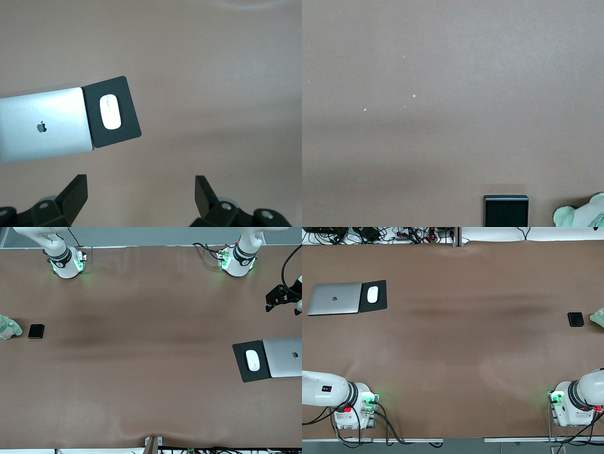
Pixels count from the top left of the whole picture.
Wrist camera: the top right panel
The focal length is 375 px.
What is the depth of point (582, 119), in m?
0.601
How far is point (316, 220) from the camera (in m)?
0.617
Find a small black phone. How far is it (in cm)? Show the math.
Location: (505, 219)
Opposite edges: (484, 220), (528, 220)
Size in the image = 528 - 484 = 44 px
Real size ≈ 7.3 cm
Distance = focal length · real size / size in the image = 375 · 7.3 / 44 = 62.2 cm
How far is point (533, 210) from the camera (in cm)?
62.1
